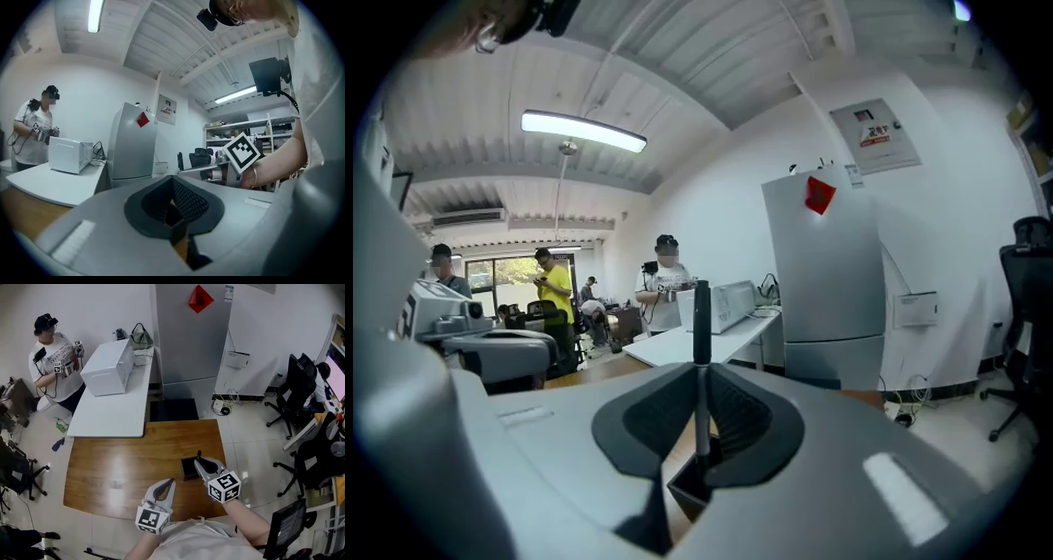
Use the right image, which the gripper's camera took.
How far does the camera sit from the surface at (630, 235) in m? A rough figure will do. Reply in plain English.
The surface at (630, 235) sits about 3.2 meters away.
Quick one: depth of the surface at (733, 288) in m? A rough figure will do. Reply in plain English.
1.0 meters.
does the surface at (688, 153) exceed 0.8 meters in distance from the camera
yes
